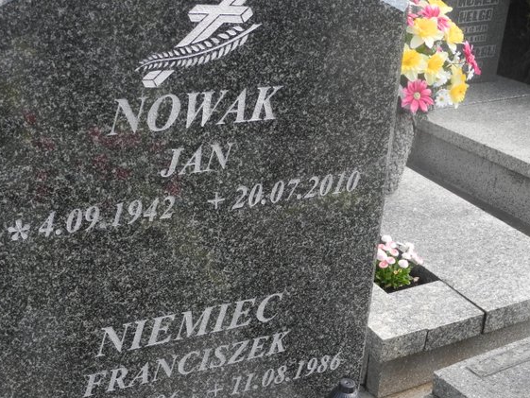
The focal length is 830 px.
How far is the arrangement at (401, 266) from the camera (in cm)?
250.0
